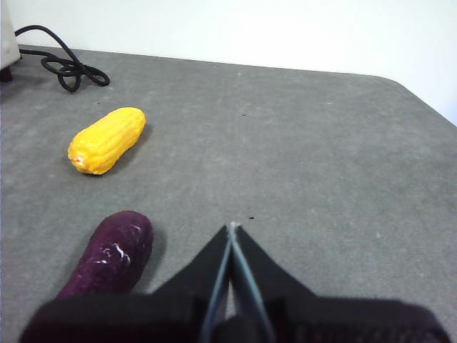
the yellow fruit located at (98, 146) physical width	4.5 centimetres
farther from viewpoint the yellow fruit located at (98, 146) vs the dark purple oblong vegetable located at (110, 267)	The yellow fruit
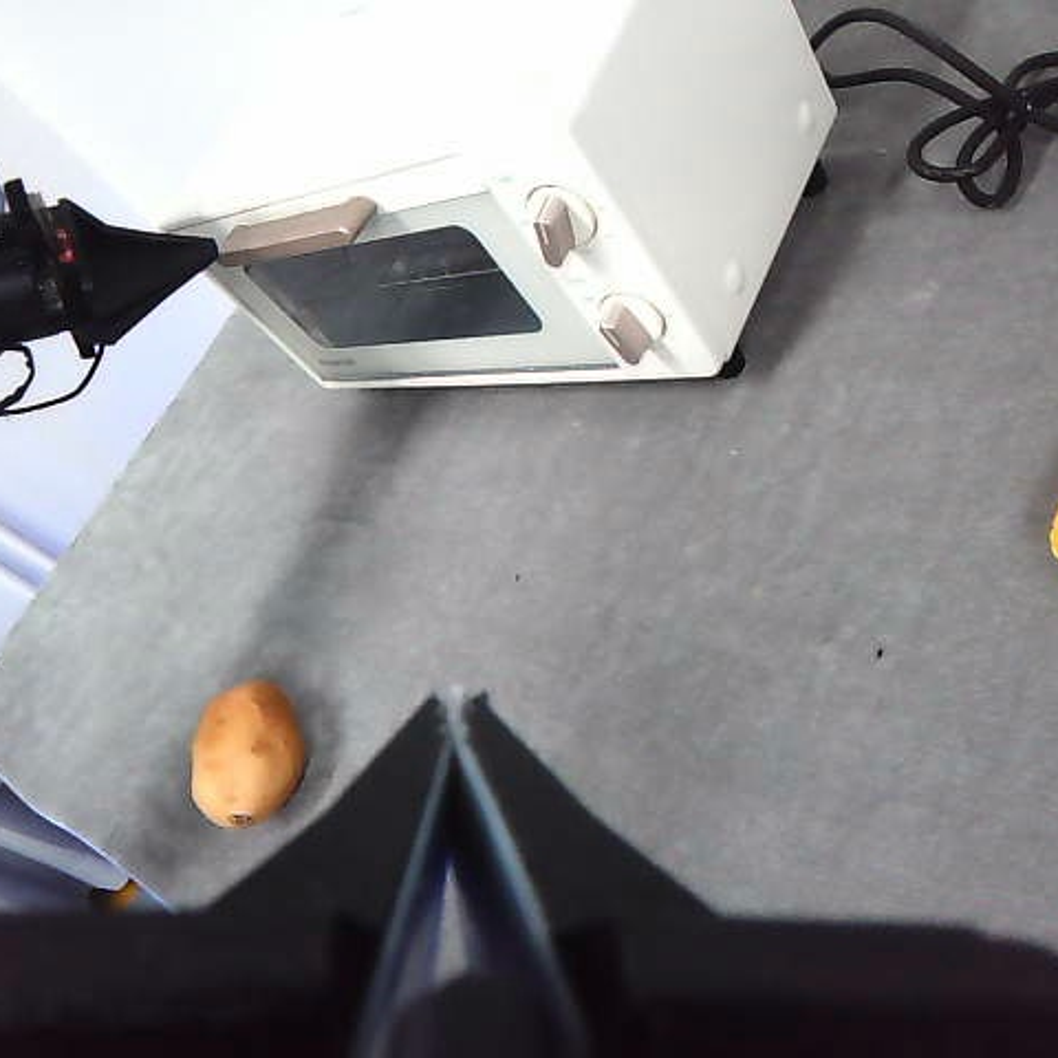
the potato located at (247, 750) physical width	6.3 centimetres
